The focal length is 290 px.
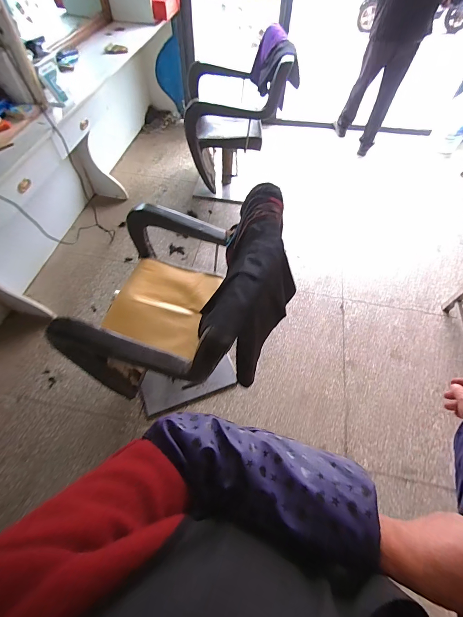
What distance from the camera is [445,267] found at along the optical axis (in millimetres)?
1846

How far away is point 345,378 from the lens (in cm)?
144.2

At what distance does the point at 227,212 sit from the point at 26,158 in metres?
1.192

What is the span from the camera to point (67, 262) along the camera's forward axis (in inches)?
66.35

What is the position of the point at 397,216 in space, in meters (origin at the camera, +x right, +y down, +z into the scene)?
(1.189, -0.660, 2.071)

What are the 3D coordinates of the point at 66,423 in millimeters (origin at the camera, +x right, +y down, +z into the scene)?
(-752, 526, 1316)

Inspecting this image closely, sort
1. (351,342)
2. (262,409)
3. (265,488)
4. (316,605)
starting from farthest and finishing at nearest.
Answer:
(351,342) > (262,409) > (265,488) > (316,605)

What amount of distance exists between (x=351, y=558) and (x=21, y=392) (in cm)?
161.6

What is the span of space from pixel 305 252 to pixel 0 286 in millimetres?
1653

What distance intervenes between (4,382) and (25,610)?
1655mm

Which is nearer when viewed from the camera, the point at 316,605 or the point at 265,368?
the point at 316,605

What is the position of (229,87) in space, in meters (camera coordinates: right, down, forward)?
(-0.016, -1.524, 1.989)

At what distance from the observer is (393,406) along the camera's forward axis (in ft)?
4.539

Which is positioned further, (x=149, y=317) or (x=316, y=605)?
(x=149, y=317)

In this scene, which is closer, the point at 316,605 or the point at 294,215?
the point at 316,605

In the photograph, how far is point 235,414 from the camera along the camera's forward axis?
1335mm

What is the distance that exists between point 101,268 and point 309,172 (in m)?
1.751

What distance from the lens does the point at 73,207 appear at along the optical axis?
1.709 meters

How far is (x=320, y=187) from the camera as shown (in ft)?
7.271

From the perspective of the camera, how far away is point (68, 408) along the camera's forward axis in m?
1.350

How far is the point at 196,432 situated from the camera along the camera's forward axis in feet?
0.938

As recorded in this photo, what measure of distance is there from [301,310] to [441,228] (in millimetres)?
1272

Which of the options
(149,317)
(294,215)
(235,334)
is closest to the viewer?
(235,334)
